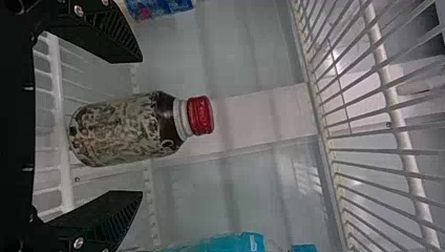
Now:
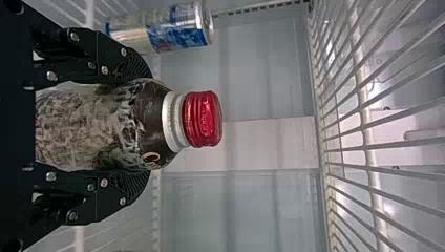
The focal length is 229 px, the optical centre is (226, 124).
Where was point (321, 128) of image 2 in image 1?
[316, 93]
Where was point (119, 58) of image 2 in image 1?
moved
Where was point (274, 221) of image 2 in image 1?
[277, 195]
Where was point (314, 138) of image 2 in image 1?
[309, 104]
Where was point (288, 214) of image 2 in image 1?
[290, 186]
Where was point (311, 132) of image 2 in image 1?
[305, 99]
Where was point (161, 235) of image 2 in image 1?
[160, 229]
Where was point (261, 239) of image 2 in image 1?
[267, 216]
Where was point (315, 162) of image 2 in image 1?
[313, 128]
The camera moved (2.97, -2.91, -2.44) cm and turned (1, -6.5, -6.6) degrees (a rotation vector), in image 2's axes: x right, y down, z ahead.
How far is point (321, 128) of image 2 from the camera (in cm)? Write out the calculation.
Match in image 1: (316, 93)
Lens distortion: small
Corrected for the turn = (316, 93) rotated by (-1, 6.5, 6.6) degrees = (350, 108)
Disparity in x = 350 - 321 = 29 px
Pixels from centre = 350 - 226 = 124 px
Depth = (focal length * move right - pixels from centre * move ahead) / disparity = (229 * 2.97 - 124 * (-2.44)) / 29 = (680.13 - (-302.56)) / 29 = 982.69 / 29 = 33.9 cm
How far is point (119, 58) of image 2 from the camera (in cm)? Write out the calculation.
Match in image 1: it moved, so can't triangulate
Depth by eye: about 14.0 cm
